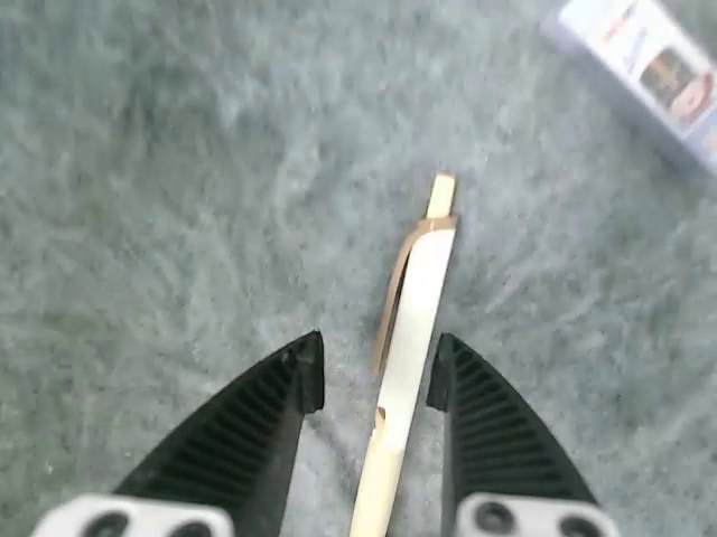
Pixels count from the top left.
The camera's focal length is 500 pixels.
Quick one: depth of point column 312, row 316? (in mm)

149

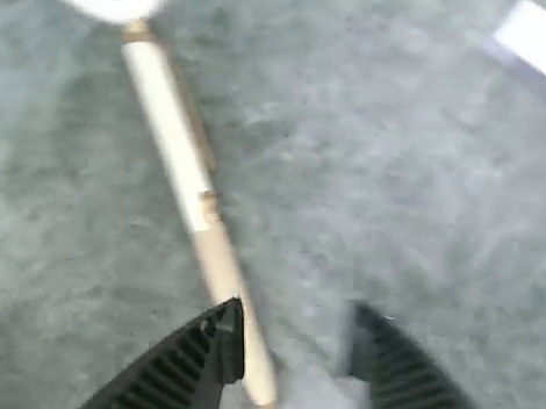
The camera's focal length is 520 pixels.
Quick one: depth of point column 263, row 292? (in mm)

185

